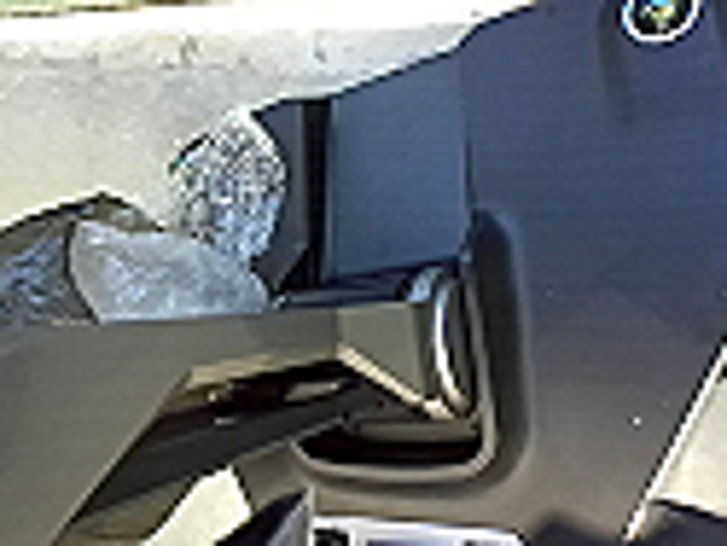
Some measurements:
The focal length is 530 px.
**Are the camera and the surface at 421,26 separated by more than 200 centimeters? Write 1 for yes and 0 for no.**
0

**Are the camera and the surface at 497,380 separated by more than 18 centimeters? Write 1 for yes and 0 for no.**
1

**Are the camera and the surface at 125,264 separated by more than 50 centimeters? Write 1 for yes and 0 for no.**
0

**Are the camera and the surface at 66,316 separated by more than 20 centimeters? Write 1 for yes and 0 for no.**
1

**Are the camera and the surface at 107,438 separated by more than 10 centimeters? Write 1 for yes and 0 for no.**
1

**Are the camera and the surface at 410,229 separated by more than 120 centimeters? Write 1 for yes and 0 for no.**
0

